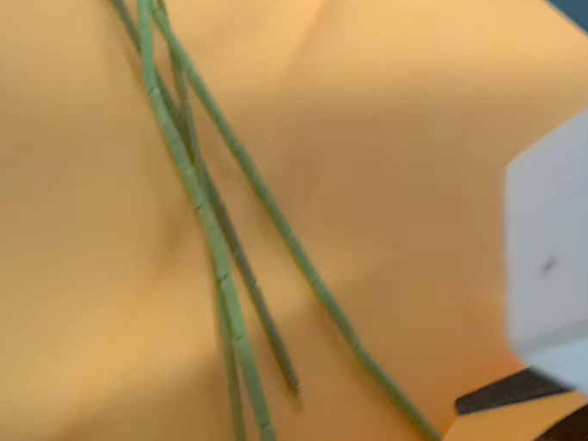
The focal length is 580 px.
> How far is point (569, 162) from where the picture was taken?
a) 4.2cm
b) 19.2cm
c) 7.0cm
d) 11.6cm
c
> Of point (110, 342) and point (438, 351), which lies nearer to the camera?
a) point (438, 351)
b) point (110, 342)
b
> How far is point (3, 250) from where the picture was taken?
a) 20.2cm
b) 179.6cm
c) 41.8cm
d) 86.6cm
a
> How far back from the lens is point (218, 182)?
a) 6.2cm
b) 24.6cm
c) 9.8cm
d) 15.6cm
b
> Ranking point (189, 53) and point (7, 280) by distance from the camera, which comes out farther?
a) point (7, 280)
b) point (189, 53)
b
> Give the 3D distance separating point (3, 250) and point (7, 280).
1.0cm.
